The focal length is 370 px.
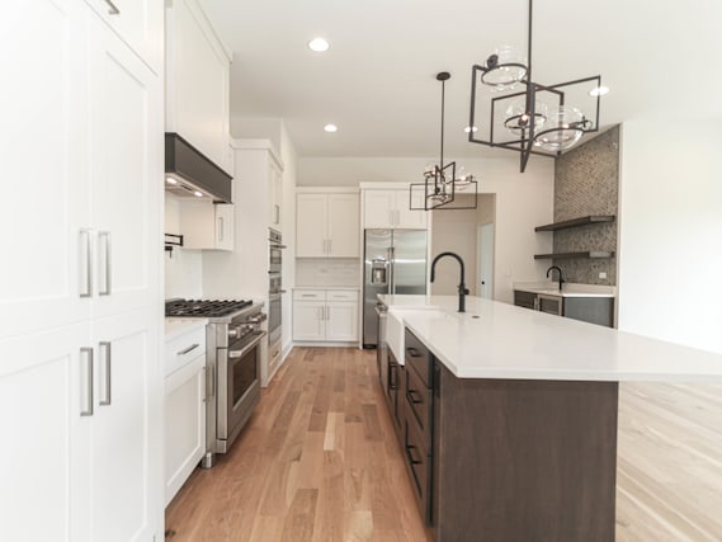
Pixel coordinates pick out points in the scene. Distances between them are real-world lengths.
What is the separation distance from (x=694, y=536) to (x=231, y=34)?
13.2 feet

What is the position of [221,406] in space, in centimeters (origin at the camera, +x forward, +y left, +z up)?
(217, 83, -81)

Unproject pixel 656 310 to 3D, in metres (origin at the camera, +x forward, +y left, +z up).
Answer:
(4.80, -3.66, -0.49)

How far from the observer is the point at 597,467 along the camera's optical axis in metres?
1.39

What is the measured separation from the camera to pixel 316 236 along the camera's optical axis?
5653 millimetres

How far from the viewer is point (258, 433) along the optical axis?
8.54ft

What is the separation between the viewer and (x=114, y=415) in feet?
3.62

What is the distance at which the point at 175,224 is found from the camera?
2857 mm

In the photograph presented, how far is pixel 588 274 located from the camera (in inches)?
211

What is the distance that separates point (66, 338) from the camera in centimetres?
90

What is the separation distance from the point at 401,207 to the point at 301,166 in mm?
1875

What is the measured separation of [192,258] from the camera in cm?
332

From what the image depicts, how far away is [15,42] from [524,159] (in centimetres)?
175

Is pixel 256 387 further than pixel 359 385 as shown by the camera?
No

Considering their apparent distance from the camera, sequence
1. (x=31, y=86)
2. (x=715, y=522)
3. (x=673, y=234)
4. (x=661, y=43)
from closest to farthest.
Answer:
(x=31, y=86) → (x=715, y=522) → (x=661, y=43) → (x=673, y=234)

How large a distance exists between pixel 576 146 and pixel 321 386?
5.02 metres

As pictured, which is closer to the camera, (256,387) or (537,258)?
(256,387)

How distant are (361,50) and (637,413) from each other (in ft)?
12.2

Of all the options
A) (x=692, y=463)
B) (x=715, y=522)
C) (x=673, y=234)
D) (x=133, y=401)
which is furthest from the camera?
(x=673, y=234)

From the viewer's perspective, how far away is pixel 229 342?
7.19 ft

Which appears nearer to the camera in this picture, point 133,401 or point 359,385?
point 133,401

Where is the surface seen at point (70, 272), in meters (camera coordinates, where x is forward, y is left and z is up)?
(0.91, 0.74, 0.00)

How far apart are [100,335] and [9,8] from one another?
78cm
